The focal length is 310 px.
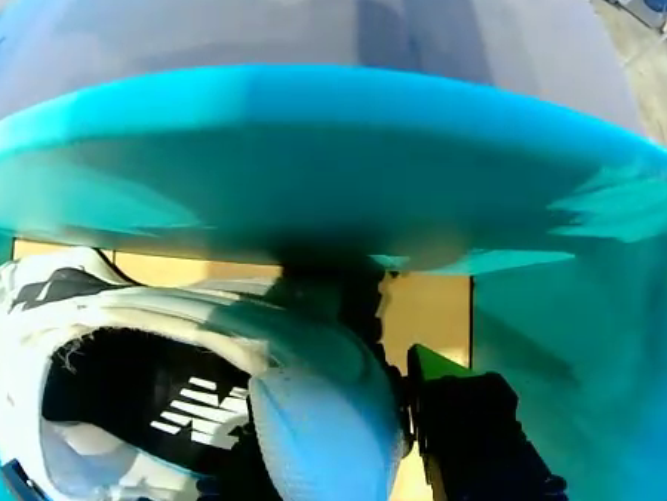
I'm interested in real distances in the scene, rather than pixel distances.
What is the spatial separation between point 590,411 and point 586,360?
17 mm

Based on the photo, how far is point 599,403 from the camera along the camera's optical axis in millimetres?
58

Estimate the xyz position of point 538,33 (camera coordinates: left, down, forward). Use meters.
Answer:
(-0.184, -0.204, 0.192)

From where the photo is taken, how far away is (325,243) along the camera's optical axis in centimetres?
9.6

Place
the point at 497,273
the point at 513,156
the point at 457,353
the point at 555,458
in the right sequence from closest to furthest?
the point at 513,156 → the point at 555,458 → the point at 497,273 → the point at 457,353

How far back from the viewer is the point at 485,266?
122 mm

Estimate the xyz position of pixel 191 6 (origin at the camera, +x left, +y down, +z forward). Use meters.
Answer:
(0.136, -0.205, 0.192)

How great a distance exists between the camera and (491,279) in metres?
0.135

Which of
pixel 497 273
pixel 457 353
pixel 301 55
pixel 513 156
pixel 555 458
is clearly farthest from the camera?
pixel 301 55

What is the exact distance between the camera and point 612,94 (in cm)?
18.6

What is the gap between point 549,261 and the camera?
0.091m

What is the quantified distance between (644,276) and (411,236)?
0.211ft

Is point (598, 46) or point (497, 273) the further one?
point (598, 46)

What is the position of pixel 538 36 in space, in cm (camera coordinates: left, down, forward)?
(-18.3, -19.8, 19.2)

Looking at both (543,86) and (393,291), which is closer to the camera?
(393,291)

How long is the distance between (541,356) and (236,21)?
0.928 ft

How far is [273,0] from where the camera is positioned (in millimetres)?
191

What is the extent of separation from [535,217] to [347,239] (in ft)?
0.167

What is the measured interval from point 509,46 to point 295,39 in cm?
17.4

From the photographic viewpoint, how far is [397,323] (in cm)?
15.6

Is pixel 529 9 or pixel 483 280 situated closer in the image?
pixel 483 280

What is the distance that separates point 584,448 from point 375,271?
122 millimetres

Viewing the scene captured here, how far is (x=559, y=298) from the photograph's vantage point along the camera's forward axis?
3.30 inches
